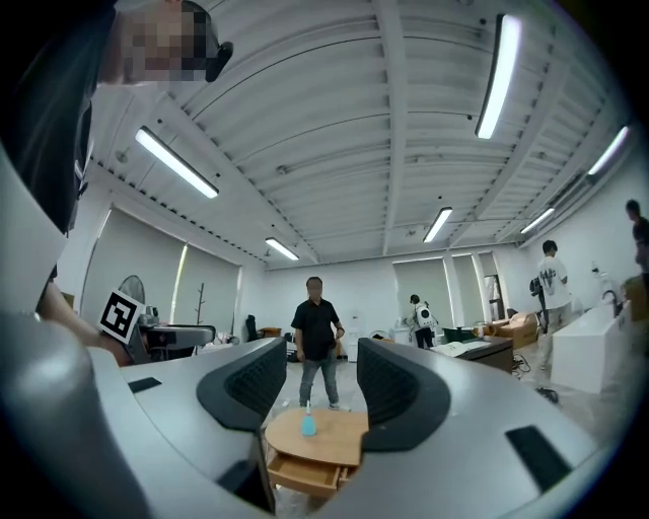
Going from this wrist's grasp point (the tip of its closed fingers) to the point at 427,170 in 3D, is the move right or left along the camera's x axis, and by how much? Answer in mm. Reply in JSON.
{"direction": "right", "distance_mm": 1402}

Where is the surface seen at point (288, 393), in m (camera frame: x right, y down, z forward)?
(-0.468, 1.844, 1.761)

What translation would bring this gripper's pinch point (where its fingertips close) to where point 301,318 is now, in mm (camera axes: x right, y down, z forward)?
(-205, 536, 1472)

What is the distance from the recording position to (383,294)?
3806 millimetres

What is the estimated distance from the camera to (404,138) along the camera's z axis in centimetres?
109.7

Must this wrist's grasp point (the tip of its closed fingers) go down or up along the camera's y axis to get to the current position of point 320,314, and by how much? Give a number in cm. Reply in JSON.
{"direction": "down", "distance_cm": 49.9}

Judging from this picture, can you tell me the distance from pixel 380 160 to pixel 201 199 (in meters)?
2.693

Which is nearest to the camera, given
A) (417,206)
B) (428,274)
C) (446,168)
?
(446,168)

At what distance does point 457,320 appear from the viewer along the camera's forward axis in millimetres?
3043

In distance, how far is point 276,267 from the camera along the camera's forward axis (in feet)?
15.734

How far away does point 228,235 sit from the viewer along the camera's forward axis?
10.399ft

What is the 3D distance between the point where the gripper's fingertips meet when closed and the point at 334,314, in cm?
173.7

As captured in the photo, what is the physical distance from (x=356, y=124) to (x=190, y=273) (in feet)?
12.560

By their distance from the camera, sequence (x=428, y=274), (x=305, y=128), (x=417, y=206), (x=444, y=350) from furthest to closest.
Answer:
(x=428, y=274), (x=417, y=206), (x=305, y=128), (x=444, y=350)

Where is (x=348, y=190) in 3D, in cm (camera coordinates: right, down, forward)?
(38.3, -105.9, 205.1)

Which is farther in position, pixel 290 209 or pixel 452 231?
pixel 452 231

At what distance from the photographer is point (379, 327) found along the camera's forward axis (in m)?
3.552

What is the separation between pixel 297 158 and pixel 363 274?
10.806ft

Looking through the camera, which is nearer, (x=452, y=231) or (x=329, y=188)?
(x=329, y=188)

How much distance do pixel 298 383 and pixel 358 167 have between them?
10.854 feet

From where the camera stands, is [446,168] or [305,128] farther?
[446,168]

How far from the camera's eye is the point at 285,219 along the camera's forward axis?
2.701m

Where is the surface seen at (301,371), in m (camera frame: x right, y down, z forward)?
(-0.403, 2.191, 2.730)

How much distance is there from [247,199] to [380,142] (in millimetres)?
1808

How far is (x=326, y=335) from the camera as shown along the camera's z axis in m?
1.538

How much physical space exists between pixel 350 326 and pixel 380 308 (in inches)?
35.94

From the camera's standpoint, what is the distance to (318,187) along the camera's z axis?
6.576 feet
